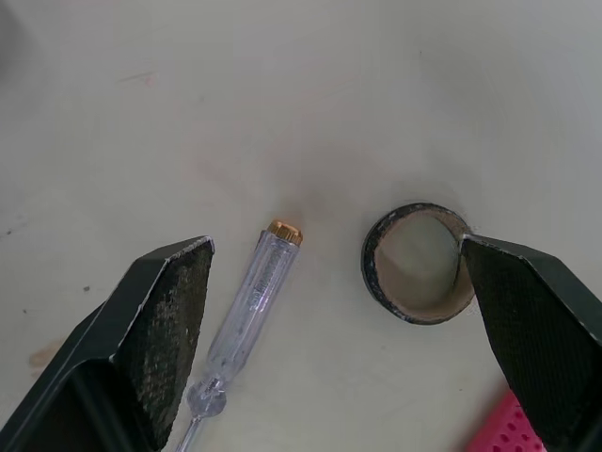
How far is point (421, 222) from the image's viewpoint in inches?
5.11

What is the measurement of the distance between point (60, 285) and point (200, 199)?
0.174 ft

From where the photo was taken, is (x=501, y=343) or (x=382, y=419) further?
(x=382, y=419)

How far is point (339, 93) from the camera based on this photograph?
130mm

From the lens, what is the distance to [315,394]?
124 mm

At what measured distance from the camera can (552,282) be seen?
0.07 metres

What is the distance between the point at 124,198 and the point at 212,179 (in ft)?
0.10

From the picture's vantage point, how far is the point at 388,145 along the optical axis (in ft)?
0.43

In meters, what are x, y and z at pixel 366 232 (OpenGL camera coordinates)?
(0.022, -0.002, -0.128)

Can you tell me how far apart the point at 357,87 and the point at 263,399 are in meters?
0.11

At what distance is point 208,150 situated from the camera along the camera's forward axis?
12.5 centimetres

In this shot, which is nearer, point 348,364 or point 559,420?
point 559,420

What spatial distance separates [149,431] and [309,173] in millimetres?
89

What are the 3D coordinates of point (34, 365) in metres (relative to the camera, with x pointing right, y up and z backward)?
(-0.086, -0.045, -0.117)

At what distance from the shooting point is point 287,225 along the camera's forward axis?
0.12 meters

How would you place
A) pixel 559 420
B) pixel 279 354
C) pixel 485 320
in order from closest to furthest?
1. pixel 559 420
2. pixel 485 320
3. pixel 279 354

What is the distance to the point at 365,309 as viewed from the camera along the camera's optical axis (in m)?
0.13

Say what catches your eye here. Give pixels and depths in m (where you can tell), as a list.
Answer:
- clear tester screwdriver (254, 292)
- black tape roll (372, 278): 0.126 m
